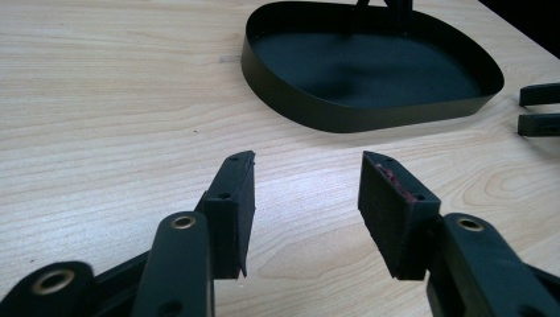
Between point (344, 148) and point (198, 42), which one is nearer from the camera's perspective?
point (344, 148)

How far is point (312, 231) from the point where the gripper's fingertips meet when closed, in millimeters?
75

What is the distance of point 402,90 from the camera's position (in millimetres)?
296

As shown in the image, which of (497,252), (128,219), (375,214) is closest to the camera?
(497,252)

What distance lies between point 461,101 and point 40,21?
36.5 cm

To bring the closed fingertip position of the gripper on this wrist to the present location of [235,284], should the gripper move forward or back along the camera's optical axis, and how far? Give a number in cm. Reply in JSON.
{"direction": "forward", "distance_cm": 3.5}

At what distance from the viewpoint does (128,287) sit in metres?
0.062

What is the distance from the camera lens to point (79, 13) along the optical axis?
24.3 centimetres

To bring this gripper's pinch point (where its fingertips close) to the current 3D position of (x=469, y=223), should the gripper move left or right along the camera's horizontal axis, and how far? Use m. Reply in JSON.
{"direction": "right", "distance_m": 0.036}

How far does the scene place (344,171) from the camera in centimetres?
21.4

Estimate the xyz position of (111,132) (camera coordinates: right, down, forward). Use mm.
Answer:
(-109, -17, 183)

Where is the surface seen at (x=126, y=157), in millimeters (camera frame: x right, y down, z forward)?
(-95, -1, 176)

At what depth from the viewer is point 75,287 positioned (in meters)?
0.051

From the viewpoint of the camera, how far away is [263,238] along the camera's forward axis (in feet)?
0.549

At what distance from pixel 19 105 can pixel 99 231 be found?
0.105 metres

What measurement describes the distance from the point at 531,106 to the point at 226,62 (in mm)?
375

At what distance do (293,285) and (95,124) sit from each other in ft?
0.520

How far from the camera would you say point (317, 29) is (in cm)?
32.0

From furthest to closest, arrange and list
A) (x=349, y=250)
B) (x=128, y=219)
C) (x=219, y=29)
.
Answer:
(x=219, y=29), (x=349, y=250), (x=128, y=219)

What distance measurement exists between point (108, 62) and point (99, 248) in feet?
0.483

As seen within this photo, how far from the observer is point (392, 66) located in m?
0.321

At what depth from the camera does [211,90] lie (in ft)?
0.752

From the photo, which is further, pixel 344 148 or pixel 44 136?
pixel 344 148

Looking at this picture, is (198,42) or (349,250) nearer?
(349,250)

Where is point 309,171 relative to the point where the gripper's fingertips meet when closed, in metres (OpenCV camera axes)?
(0.011, 0.001, 0.092)

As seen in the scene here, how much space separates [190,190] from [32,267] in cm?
8.0

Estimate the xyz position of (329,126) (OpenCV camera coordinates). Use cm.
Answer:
(3.9, -2.6, 22.8)
